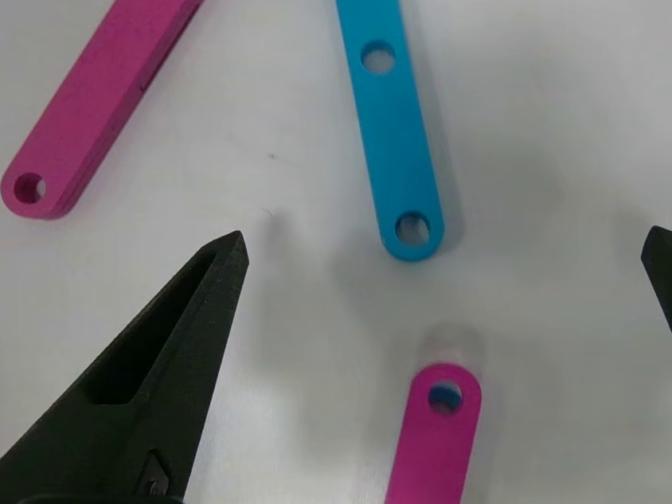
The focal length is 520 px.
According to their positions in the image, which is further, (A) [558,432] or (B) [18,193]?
(B) [18,193]

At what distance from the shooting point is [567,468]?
137mm

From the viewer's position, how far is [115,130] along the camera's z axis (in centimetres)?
16.2

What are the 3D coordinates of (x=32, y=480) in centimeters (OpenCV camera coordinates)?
(-3.9, 3.0, 7.1)

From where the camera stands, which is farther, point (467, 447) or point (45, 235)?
point (45, 235)

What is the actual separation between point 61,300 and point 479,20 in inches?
5.86

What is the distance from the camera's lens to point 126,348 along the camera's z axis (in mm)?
94

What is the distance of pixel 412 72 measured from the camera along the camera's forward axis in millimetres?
154

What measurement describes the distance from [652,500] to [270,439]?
0.360 ft

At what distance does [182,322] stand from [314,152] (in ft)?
0.245

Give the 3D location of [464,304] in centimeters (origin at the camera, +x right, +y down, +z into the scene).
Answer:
(3.7, 1.5, 14.5)

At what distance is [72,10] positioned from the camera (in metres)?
0.171

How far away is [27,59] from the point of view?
17.2cm

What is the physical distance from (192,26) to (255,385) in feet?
0.357

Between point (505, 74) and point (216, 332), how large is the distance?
10.9 cm

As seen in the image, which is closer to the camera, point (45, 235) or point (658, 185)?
point (658, 185)

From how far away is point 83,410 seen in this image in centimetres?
8.1

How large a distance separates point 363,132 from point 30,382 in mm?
121

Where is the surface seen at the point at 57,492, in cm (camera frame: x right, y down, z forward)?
(-3.5, 3.1, 6.9)

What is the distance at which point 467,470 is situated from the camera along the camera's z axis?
13.1 centimetres

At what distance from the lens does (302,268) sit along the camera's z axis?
0.503 feet
